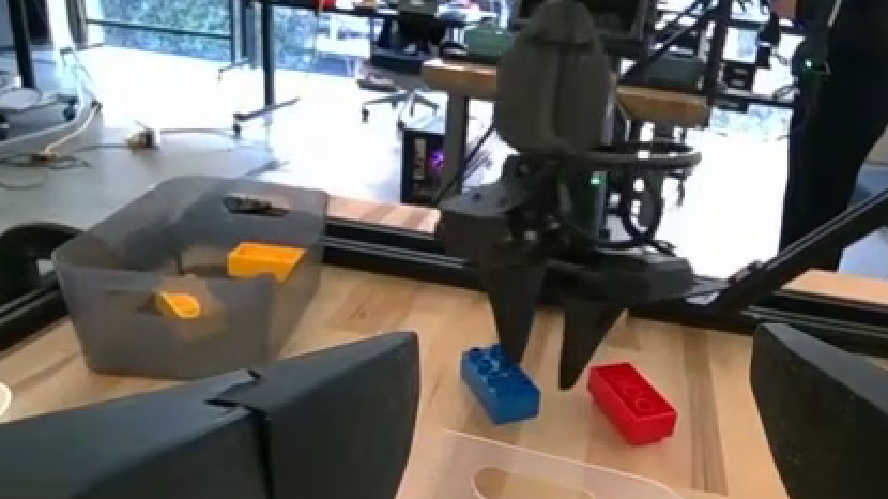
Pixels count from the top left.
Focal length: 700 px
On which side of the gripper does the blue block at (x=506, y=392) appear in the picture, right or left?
left
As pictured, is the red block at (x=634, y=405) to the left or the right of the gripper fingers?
right
